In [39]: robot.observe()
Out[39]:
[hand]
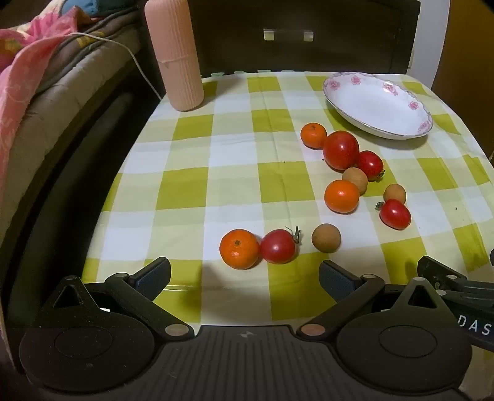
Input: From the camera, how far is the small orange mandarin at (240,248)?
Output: 17.6 centimeters
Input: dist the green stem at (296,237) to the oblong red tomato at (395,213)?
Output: 10.3 centimeters
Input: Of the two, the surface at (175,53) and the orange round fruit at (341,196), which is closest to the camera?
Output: the orange round fruit at (341,196)
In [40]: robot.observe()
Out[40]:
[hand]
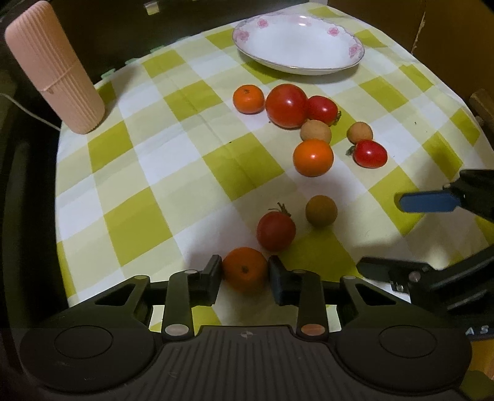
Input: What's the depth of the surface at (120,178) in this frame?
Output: 20.5 centimeters
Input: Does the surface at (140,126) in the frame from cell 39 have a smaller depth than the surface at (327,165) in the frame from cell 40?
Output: no
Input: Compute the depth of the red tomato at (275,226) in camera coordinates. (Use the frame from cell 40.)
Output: 15.8 centimeters
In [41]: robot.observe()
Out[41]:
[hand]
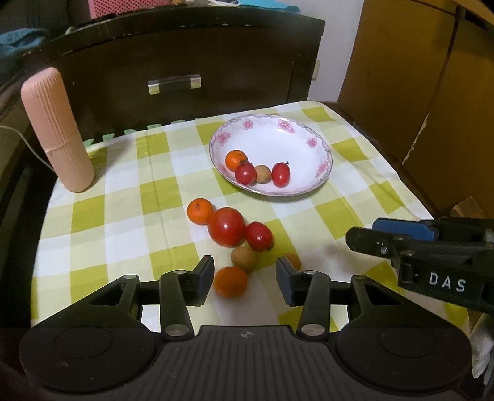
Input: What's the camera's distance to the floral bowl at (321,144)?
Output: 34.4 centimeters
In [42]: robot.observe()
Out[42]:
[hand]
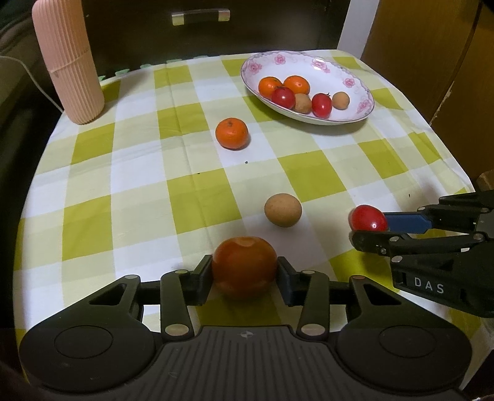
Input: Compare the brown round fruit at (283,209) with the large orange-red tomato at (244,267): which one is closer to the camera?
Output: the large orange-red tomato
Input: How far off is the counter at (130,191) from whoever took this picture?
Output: 19.2 centimeters
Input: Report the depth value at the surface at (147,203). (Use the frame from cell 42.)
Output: 18.9 centimeters
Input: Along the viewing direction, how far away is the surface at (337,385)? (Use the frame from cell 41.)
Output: 3.8 centimeters
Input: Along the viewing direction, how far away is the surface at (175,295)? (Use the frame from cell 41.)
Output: 8.1 centimeters
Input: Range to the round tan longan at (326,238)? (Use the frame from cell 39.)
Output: 18.2 centimeters
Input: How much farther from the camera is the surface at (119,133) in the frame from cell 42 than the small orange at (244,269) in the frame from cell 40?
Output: 8.8 centimeters
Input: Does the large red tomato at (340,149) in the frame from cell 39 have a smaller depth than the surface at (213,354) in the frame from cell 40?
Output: no
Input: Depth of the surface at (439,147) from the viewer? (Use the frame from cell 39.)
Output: 25.5 centimeters
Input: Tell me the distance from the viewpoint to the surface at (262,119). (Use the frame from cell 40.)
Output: 22.6 centimeters
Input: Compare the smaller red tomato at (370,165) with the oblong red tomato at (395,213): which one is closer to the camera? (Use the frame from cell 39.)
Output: the oblong red tomato
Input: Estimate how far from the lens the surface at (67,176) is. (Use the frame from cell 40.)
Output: 20.8 centimeters
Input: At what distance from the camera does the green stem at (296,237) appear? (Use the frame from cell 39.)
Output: 19.8 centimeters
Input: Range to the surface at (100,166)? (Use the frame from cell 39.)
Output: 26.6 centimeters
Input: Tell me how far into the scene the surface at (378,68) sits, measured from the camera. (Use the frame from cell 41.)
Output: 64.4 centimeters
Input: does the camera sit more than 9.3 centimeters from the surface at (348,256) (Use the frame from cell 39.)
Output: yes
